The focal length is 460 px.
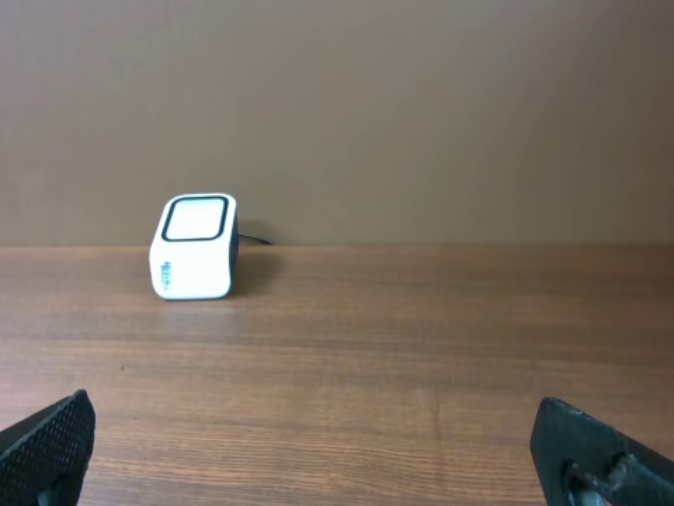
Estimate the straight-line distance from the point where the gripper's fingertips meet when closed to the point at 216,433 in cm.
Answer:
27.5

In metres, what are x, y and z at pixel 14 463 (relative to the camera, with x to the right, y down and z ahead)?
(-0.050, 0.033, 0.068)

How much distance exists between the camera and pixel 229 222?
0.525 meters

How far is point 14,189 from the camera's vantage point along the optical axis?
63.1cm

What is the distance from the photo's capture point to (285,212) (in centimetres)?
63.1

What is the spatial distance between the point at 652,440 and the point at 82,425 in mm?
376

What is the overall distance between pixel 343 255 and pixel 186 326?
234mm

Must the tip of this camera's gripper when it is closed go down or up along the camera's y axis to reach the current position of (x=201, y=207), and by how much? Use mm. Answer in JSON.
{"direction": "up", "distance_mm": 90}

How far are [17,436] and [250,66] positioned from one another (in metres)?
0.546

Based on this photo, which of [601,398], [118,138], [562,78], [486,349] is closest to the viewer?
[601,398]

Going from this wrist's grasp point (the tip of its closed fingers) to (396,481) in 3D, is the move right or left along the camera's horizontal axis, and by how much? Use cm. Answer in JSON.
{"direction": "right", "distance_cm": 4.4}

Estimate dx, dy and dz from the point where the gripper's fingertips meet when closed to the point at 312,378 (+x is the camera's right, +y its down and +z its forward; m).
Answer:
(-0.016, 0.073, 0.296)

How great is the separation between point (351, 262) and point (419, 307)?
132mm

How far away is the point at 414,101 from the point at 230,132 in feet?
0.774

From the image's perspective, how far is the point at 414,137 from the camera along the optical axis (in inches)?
22.81

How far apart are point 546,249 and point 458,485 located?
411mm

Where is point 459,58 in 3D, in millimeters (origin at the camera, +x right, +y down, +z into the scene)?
(143, -228, 538)

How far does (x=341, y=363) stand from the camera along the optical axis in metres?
0.411

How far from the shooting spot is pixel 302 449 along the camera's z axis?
324mm

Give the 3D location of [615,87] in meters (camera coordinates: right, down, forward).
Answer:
(0.326, -0.193, 0.546)

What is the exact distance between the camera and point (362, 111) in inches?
22.38

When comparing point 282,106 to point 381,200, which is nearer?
point 282,106

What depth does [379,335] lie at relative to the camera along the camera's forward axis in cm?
44.9

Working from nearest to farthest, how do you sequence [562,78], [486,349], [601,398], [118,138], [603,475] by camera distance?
[603,475] < [601,398] < [486,349] < [562,78] < [118,138]

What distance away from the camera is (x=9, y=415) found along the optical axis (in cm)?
35.3

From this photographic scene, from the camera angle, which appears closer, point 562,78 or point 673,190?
point 562,78

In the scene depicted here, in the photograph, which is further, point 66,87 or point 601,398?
point 66,87
